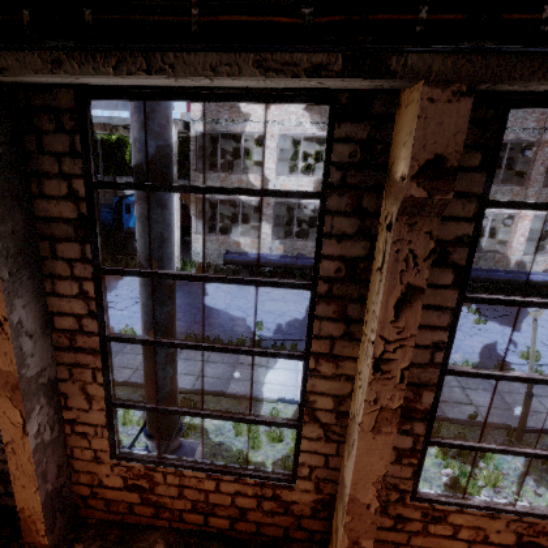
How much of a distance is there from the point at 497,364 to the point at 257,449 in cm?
923

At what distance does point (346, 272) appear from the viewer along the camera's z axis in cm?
507

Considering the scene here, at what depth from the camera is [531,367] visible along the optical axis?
10095 millimetres

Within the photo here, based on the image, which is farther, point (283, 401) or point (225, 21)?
point (283, 401)

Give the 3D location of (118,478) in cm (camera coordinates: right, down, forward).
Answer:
(-249, 326, 613)

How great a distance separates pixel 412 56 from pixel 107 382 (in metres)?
5.23

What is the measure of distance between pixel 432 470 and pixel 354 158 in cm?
756

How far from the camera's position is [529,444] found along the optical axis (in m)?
10.4

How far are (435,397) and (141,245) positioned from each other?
4.61 meters

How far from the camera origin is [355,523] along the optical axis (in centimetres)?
502

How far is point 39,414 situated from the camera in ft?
17.5

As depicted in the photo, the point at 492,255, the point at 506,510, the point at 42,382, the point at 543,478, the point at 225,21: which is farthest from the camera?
the point at 492,255

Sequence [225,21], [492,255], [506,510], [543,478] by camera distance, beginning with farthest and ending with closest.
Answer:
[492,255] > [543,478] > [506,510] > [225,21]

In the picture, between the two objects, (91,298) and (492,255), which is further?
(492,255)

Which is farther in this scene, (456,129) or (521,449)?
(521,449)

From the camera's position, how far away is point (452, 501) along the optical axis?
579 centimetres

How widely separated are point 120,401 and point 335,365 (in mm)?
3187

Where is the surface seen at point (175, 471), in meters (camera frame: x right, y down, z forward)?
(-1.52, 3.05, 6.01)

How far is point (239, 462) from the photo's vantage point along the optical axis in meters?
8.50

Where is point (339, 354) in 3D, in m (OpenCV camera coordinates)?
(0.82, 1.05, 5.33)

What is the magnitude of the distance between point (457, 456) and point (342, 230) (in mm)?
7487

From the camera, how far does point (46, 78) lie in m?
4.04

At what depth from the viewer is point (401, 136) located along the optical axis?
4.25 meters
